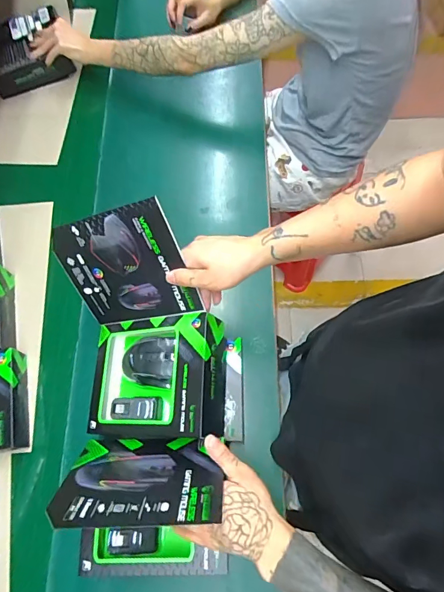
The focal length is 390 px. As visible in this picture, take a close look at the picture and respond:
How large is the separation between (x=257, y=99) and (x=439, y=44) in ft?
5.04

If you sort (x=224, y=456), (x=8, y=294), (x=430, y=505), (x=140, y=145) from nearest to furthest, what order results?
1. (x=430, y=505)
2. (x=224, y=456)
3. (x=8, y=294)
4. (x=140, y=145)

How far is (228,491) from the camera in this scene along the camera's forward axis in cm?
41.8

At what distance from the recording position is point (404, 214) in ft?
1.33

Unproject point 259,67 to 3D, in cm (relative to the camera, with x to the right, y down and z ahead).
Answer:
(7.7, -47.1, 82.1)

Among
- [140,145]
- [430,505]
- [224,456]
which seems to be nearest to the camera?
[430,505]

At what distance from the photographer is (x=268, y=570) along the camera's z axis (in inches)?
15.08

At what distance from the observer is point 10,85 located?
0.85 metres

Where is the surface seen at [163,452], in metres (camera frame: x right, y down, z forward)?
(-0.072, 0.195, 0.472)

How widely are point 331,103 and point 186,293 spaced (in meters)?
0.60

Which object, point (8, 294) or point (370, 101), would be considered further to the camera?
point (370, 101)

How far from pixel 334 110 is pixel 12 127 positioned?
713 mm

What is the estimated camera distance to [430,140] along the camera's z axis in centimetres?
165.2

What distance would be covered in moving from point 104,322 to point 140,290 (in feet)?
0.32

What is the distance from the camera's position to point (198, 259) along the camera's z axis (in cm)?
45.6

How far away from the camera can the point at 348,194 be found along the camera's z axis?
0.43 metres

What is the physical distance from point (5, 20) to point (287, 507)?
1.13 metres

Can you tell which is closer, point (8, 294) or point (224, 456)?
point (224, 456)

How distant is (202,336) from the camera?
49.6 cm

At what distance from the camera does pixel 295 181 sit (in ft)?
3.26

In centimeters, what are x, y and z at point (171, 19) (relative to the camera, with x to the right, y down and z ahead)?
(-10.6, -58.0, 84.0)

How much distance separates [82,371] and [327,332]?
0.41 metres

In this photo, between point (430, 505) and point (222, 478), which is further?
point (222, 478)
